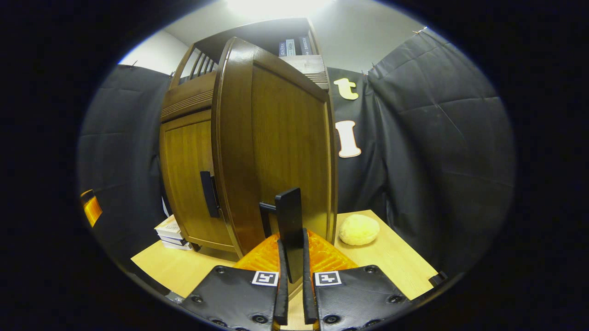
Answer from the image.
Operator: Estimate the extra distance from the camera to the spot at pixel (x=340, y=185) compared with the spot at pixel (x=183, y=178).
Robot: 80.4 cm
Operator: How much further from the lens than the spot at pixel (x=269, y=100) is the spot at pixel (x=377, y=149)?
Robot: 92.8 cm
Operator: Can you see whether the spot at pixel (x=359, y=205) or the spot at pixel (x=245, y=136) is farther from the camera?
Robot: the spot at pixel (x=359, y=205)
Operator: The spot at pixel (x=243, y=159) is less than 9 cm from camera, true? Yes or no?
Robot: no
